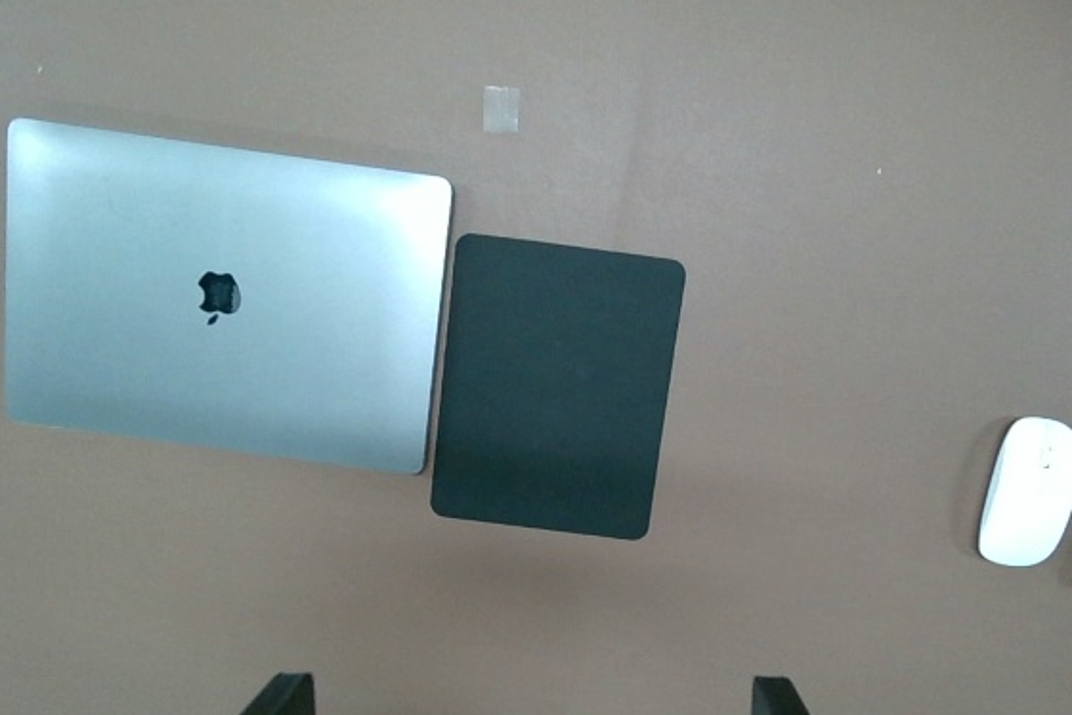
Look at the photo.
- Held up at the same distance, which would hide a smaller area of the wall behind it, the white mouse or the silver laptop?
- the white mouse
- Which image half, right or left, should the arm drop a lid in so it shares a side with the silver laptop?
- left
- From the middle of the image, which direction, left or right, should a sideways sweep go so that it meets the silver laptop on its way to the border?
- left
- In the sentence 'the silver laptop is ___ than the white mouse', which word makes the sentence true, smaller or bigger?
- bigger
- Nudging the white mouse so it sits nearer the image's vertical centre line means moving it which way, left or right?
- left
